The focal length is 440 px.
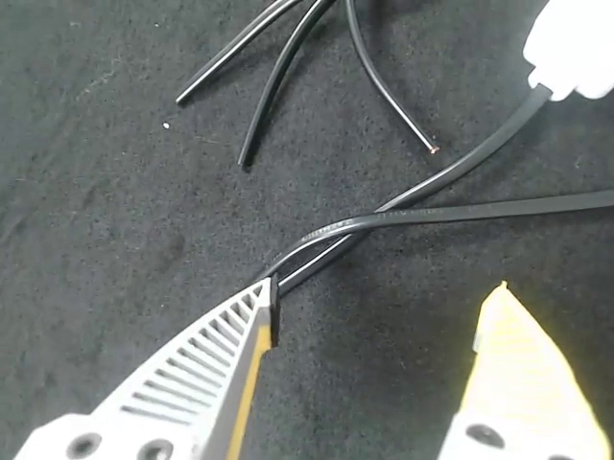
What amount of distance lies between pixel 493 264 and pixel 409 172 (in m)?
0.038

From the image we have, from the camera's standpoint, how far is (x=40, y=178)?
0.175 meters

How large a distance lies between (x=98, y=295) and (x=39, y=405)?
4.6 cm

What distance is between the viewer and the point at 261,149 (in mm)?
154

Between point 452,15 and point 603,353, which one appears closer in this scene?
point 603,353

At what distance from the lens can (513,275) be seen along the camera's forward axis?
130 millimetres

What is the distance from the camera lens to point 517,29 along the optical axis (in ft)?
0.456

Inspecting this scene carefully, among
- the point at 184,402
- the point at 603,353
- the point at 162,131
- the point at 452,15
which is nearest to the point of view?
the point at 184,402

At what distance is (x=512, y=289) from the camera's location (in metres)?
0.130

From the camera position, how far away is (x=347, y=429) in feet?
0.444

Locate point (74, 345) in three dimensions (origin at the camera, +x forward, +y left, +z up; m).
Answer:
(0.162, 0.082, -0.044)

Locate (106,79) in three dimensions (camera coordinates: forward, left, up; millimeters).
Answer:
(174, 75, 58)

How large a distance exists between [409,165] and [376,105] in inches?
0.92

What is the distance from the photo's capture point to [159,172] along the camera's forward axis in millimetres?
163

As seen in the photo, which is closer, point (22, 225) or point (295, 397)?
point (295, 397)

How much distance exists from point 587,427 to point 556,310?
57 mm

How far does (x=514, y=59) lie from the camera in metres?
0.138

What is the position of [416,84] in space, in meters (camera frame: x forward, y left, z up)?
(0.144, -0.039, 0.046)

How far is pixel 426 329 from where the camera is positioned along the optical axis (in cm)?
13.4

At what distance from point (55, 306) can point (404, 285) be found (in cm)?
12.9

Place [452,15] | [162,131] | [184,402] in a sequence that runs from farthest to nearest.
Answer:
[162,131], [452,15], [184,402]

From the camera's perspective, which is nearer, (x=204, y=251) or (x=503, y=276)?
(x=503, y=276)

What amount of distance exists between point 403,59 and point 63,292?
5.86 inches
